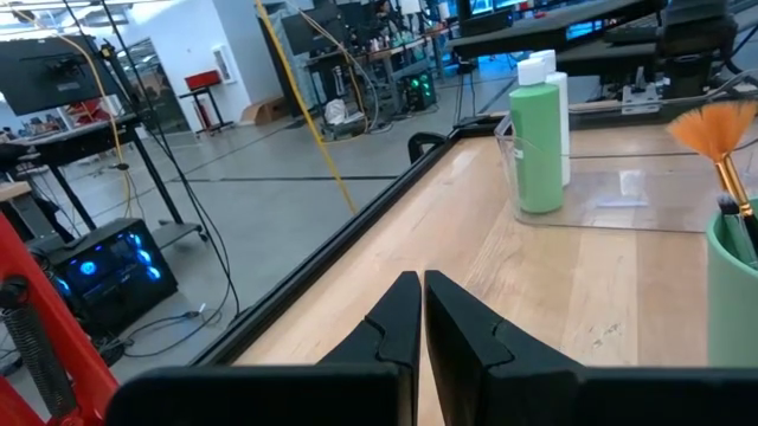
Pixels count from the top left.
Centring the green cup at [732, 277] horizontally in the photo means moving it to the left.
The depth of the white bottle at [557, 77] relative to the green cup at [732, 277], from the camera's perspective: farther.
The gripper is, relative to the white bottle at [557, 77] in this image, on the left.
